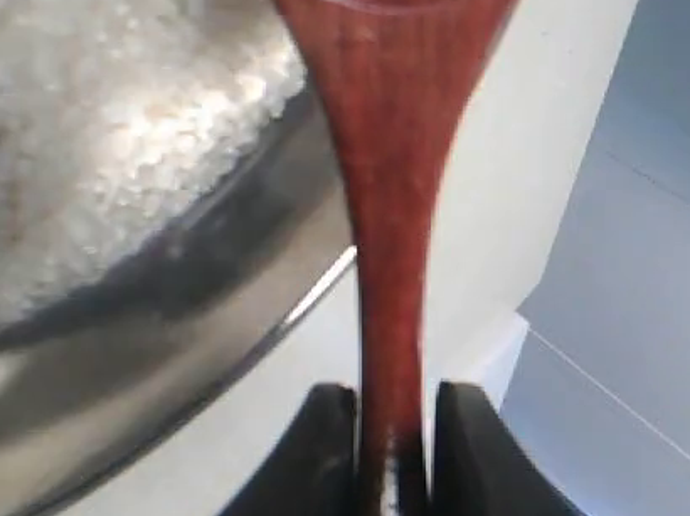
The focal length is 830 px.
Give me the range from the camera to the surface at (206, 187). Approximately 13.9 cm
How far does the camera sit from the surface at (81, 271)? Approximately 13.1 cm
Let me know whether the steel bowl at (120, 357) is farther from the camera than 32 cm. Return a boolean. False
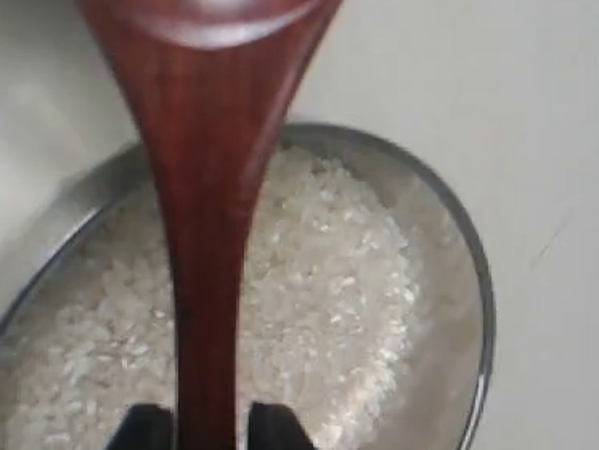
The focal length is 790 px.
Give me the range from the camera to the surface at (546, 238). Approximately 31.3 cm
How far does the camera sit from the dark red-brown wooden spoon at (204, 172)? Approximately 9.1 cm
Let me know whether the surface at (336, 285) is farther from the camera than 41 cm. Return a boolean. False
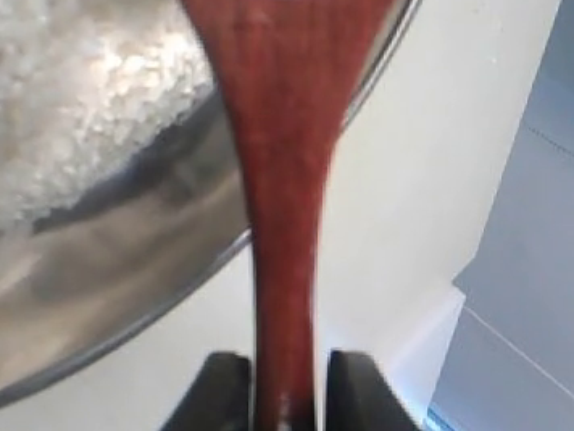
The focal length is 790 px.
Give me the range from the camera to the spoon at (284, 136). Approximately 9.4 cm
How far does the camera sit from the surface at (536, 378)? Approximately 133.8 cm
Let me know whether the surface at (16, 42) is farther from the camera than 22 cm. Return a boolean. False
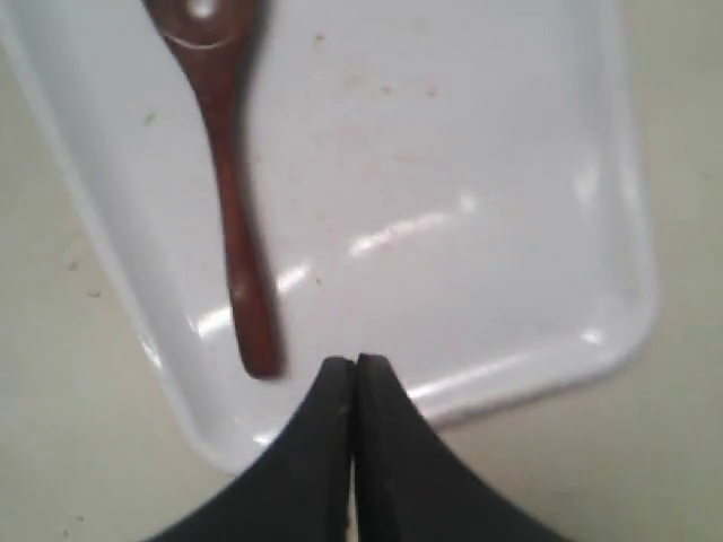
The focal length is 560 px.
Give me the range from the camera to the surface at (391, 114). Approximately 20.2 cm
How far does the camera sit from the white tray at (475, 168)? Approximately 20.8 cm
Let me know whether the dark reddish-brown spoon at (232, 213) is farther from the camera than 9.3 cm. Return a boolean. True
